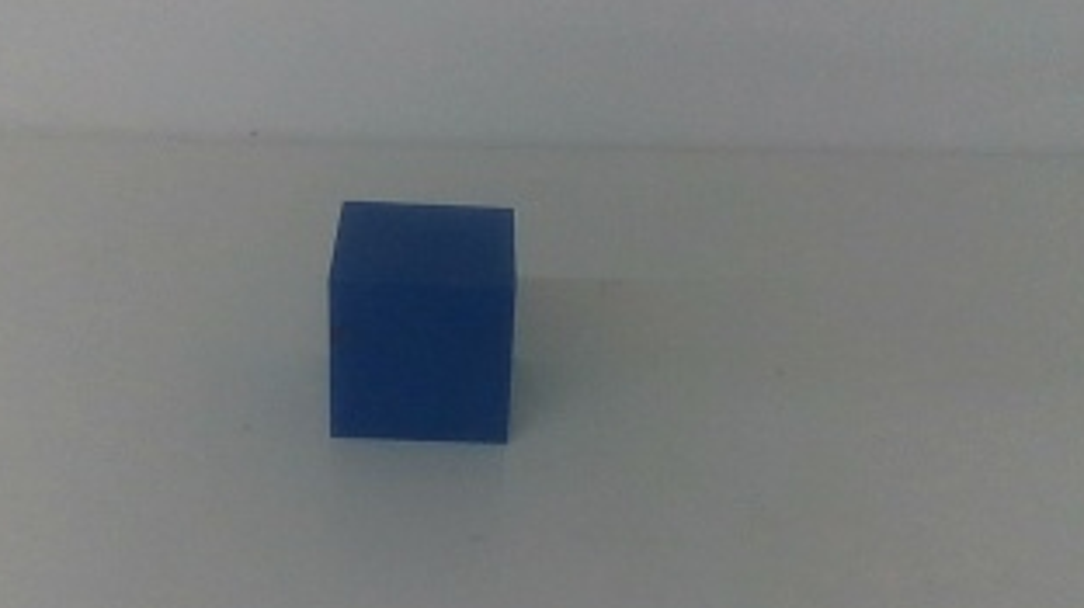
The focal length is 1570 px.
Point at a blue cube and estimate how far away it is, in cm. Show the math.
Location: (422, 293)
Edges: (417, 440), (426, 207)
Apparent size = √((426 − 417)² + (440 − 207)²) = 233 px
Physical size ≈ 6.6 cm
Distance from the camera = focal length × physical size ÷ apparent size = 1570 × 6.6 ÷ 233 = 44.5 cm
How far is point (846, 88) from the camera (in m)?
0.620
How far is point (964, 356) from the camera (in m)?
0.499
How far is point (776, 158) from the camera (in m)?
0.637
